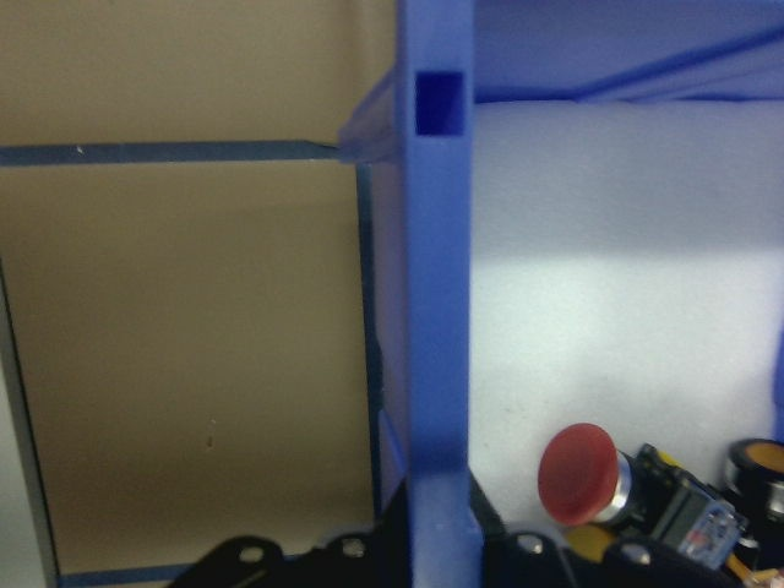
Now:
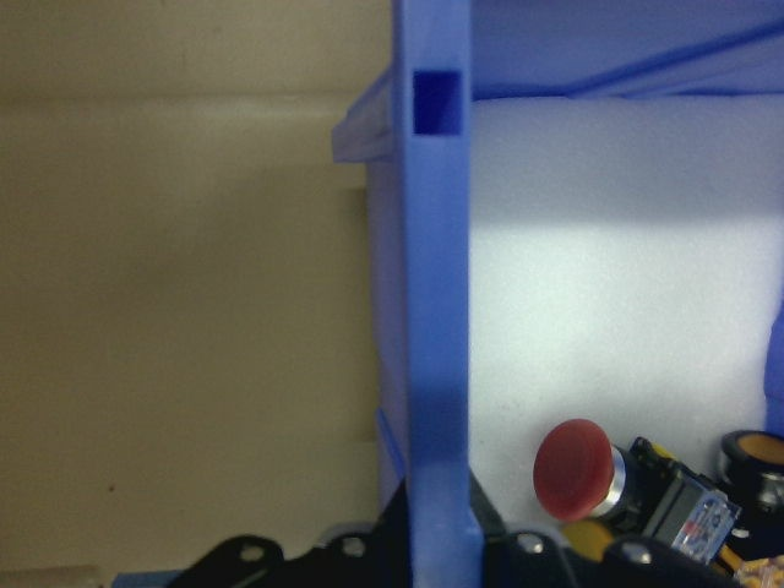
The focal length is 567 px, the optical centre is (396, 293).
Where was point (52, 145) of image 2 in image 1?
out of view
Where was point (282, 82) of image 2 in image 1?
out of view
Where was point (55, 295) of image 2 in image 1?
out of view
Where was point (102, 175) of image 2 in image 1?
out of view
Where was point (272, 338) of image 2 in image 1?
out of view
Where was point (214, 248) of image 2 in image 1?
out of view
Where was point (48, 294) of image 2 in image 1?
out of view
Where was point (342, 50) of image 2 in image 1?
out of view
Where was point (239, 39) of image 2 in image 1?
out of view
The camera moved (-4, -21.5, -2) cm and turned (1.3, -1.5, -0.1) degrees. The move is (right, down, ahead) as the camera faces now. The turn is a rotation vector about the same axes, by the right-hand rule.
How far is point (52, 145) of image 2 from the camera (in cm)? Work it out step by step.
In image 1: out of view, so can't triangulate
Depth ~ 26.1 cm
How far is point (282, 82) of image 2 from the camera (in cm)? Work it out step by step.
In image 1: out of view, so can't triangulate
Depth ~ 26.3 cm
